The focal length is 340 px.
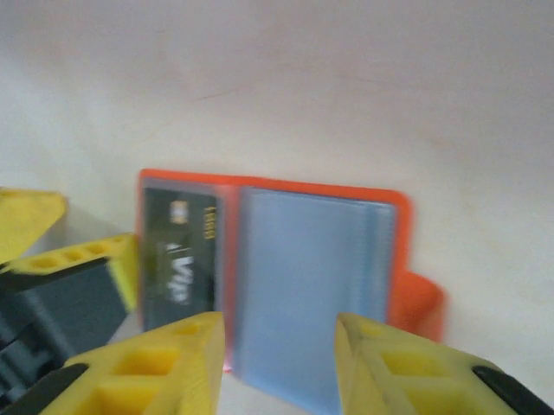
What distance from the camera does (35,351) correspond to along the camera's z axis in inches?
5.54

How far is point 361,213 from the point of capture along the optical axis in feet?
0.446

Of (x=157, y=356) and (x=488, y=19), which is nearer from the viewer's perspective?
(x=157, y=356)

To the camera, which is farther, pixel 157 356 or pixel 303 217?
pixel 303 217

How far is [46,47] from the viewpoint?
22.8cm

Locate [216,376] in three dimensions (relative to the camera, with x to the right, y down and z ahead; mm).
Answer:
(-15, 44, 89)

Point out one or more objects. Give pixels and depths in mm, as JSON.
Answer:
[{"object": "black credit card", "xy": [177, 251], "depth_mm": 175}]

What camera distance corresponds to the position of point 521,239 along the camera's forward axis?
11.6 centimetres

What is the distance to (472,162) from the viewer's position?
0.121m

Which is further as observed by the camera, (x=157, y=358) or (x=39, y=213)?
(x=39, y=213)

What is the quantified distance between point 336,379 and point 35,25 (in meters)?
0.288

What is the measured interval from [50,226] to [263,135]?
18.6 centimetres

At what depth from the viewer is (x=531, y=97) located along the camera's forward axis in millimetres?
111

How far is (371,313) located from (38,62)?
0.875ft

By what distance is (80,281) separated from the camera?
5.69 inches

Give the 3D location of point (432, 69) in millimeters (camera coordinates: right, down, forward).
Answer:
(58, -51, 124)

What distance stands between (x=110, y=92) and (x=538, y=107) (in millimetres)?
210

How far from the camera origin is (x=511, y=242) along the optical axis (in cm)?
11.8
